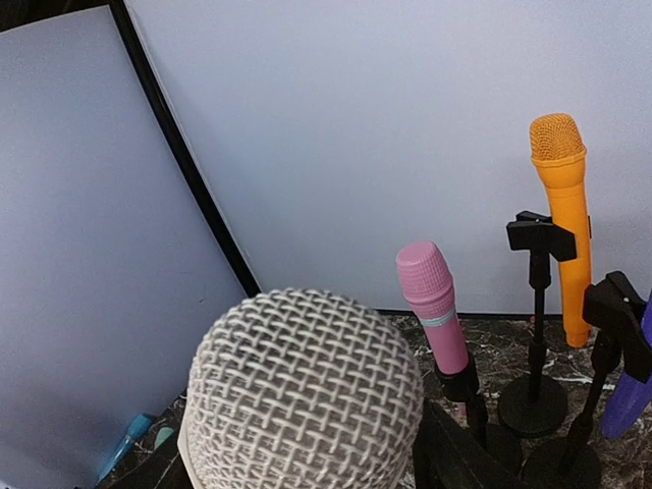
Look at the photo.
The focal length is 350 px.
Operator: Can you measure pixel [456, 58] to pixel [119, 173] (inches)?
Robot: 28.2 inches
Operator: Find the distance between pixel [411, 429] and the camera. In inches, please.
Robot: 2.8 inches
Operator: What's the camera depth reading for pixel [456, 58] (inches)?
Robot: 16.4 inches
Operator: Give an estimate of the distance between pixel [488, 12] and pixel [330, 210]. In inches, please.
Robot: 18.3 inches
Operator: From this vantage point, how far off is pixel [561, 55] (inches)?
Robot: 13.2 inches
